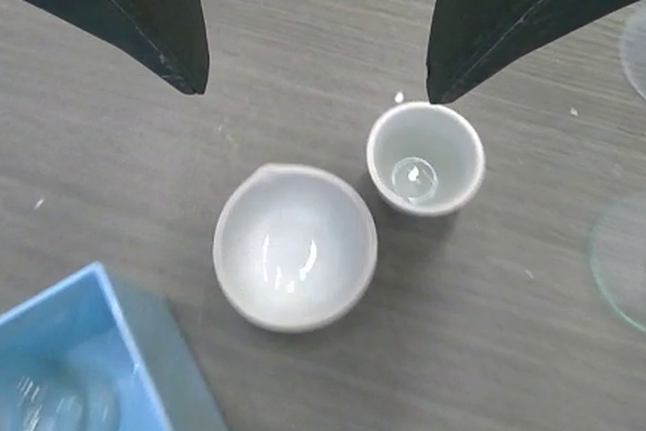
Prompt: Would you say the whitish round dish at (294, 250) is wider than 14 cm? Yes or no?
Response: no

